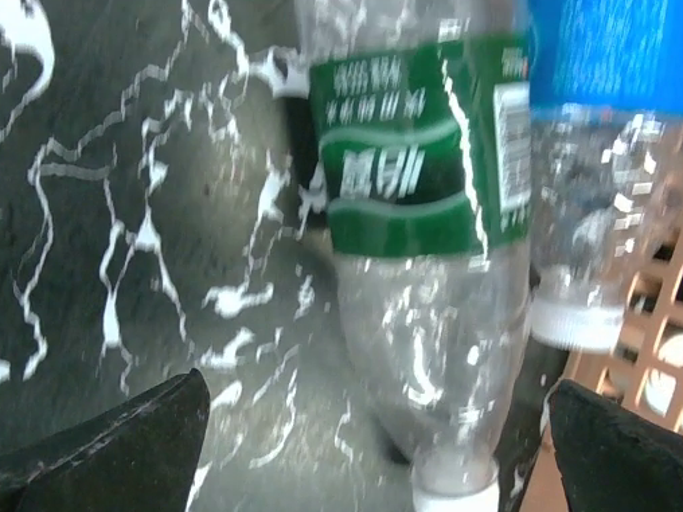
**If the arm carries something sideways from the blue label near (621,43) to the green label near (420,108), which direction does it move across the picture, left or right?**
left

**Which way would a fan aimed from the blue label near (621,43) at the green label near (420,108) push the air, left or right as seen by the camera?**
left

